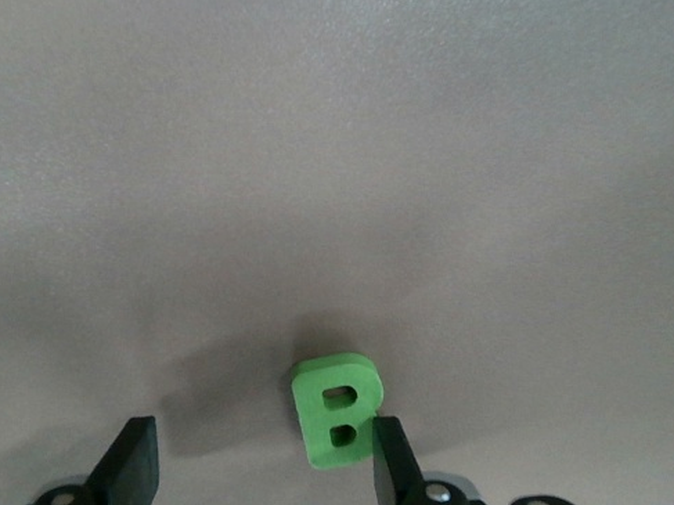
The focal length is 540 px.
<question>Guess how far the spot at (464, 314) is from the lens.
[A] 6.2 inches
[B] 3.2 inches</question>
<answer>[A] 6.2 inches</answer>
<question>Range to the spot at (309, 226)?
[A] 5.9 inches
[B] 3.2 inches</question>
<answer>[A] 5.9 inches</answer>
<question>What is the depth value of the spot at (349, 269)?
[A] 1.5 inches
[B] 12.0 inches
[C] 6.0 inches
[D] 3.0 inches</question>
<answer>[C] 6.0 inches</answer>
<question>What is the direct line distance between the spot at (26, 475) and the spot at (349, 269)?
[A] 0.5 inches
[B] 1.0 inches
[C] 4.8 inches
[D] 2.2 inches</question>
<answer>[C] 4.8 inches</answer>
